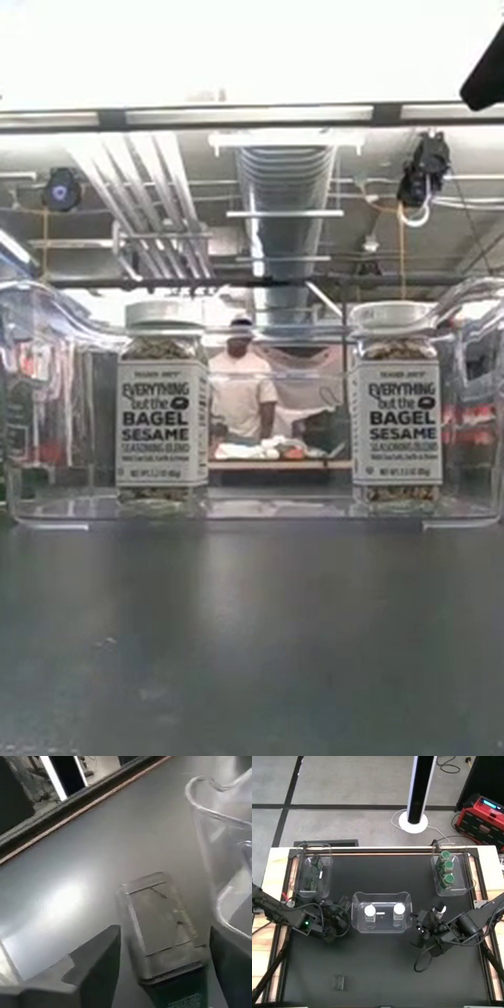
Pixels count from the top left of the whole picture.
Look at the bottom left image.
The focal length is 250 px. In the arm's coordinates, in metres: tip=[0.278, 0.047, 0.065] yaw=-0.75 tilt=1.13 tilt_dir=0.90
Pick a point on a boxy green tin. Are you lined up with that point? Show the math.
Boxy green tin: at (164, 946)
Going straight down, the gripper lands at: (166, 934)
Error right in the image ≈ -0.001 m
Error up in the image ≈ -0.009 m
Image right, in the arm's axes = (cos(yaw), sin(yaw)) = (cos(-0.75), sin(-0.75)) = (0.732, -0.682)
Image up, in the arm's axes = (-sin(yaw), cos(yaw)) = (0.682, 0.732)
Move = error right × image right + error up × image up = -0.001 × (0.732, -0.682) + (-0.009) × (0.682, 0.732) = (-0.007, -0.006) m
Target = tip + move = (0.278, 0.047) + (-0.007, -0.006) = (0.271, 0.041) m
Distance to move = √((-0.007)² + (-0.006)²) = 0.009 m
Lined up (within 0.02 m)? 0.009 < 0.02, so yes
